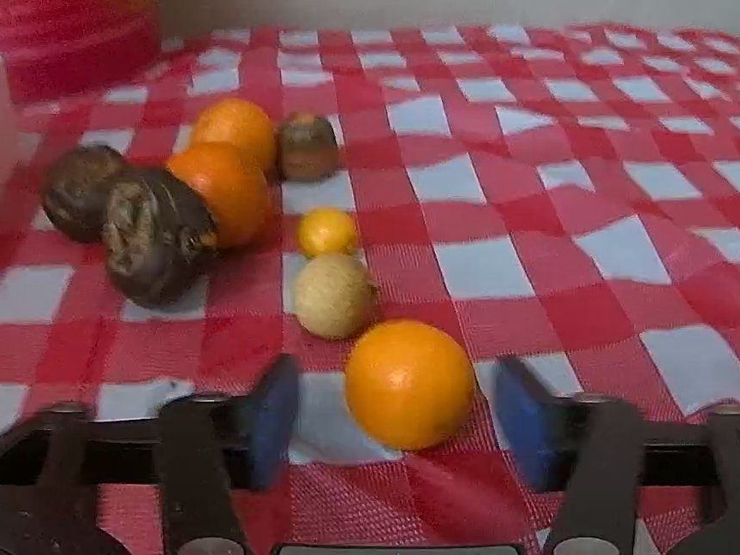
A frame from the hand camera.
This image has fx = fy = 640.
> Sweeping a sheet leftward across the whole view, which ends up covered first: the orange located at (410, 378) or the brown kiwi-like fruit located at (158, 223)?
The orange.
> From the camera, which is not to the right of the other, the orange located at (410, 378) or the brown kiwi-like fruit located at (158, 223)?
The brown kiwi-like fruit.
